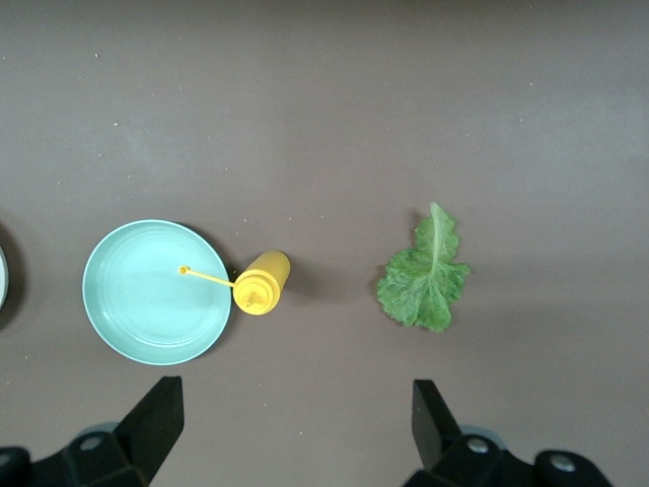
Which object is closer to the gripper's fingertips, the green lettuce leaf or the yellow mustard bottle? The yellow mustard bottle
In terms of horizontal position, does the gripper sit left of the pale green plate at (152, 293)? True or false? False
